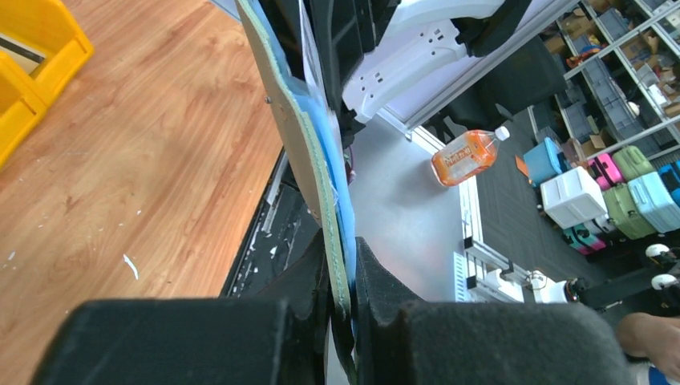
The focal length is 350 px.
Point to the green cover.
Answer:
(295, 132)

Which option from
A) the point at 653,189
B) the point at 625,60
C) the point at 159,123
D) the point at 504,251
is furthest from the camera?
the point at 625,60

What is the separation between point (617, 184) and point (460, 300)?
13.469 ft

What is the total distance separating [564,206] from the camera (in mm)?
3586

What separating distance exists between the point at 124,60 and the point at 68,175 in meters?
0.214

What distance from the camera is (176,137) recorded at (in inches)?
20.49

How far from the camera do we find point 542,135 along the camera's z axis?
466.3cm

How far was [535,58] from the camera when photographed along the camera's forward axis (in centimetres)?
236.1

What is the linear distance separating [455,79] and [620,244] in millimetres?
4181

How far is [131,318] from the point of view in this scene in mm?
33

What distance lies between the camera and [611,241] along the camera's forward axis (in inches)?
150.02

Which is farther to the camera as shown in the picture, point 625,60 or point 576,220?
point 625,60

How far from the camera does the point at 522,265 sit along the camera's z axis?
293.7 cm

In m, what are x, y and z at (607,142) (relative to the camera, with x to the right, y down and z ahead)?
(3.147, -0.649, 4.122)

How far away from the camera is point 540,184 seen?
13.080 ft

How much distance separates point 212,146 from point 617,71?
547.8cm

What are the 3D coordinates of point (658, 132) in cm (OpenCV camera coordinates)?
(346.6, -70.4, 379.3)

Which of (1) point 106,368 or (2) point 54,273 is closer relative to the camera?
(1) point 106,368
